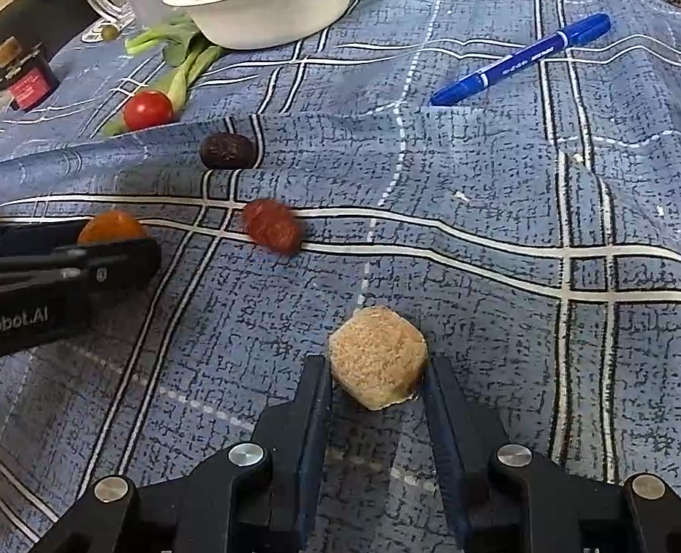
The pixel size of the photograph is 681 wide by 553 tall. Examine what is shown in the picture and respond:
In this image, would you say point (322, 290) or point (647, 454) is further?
point (322, 290)

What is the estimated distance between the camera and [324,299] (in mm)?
154

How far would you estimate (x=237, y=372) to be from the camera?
5.86 inches

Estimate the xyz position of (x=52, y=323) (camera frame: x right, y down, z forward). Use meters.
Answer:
(-0.083, 0.015, 0.109)

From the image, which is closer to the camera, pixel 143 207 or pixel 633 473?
pixel 633 473

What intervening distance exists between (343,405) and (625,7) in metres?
0.284

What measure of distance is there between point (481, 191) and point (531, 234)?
28mm

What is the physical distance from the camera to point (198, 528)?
0.061 m

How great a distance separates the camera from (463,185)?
165 mm

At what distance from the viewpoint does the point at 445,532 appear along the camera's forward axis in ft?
0.333

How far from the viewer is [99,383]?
0.162 metres

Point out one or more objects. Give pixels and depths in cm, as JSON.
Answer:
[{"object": "blue marker", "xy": [522, 59], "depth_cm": 19.8}, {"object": "dark date", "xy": [228, 150], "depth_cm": 20.3}]

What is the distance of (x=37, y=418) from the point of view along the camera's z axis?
161 millimetres

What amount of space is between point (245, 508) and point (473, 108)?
0.167 meters

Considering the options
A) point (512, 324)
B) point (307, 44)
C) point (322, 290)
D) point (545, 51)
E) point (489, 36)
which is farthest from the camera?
point (307, 44)

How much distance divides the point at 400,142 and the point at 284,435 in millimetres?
137

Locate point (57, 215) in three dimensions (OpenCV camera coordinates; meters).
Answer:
(-0.181, -0.036, 0.243)

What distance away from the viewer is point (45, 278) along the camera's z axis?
10.9 centimetres
